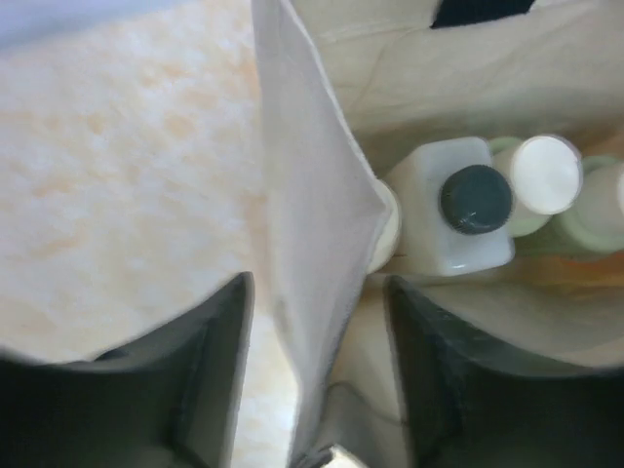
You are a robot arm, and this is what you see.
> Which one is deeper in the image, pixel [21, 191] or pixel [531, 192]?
I'd go with pixel [21, 191].
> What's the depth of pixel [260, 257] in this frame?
35.0 centimeters from the camera.
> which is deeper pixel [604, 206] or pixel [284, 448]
Pixel [284, 448] is more distant.
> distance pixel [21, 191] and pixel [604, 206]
approx 45.6 centimeters
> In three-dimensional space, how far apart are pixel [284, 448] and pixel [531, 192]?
Looks like 28.9 centimeters.
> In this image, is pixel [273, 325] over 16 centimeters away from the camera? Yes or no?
yes
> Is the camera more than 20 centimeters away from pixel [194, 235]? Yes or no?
yes
